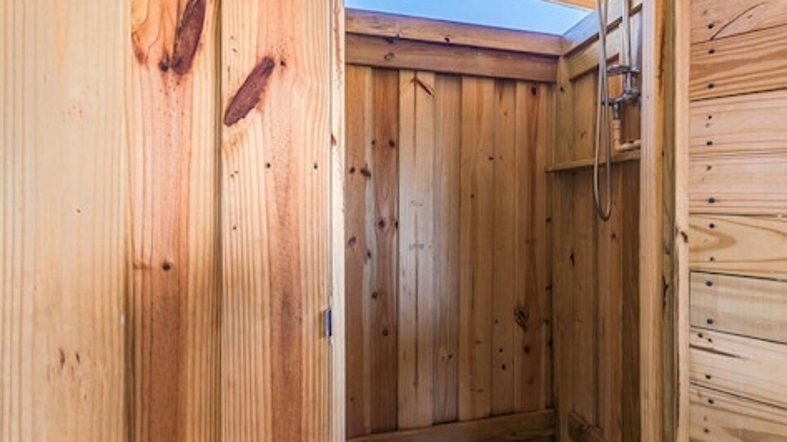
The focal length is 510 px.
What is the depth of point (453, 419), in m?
1.932
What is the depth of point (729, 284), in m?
0.929
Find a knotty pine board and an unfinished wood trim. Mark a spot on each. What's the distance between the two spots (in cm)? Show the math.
Knotty pine board: pixel (450, 248), depth ≈ 193.0 cm
Unfinished wood trim: pixel (561, 276), depth ≈ 199.0 cm
Gap in the image plane ≈ 45.2 cm
Depth gap = 199.0 - 193.0 = 6.0 cm
Total distance = √(gap in the image plane² + depth gap²) = √(45.2² + 6.0²) = 45.6 cm
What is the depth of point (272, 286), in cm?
85.4
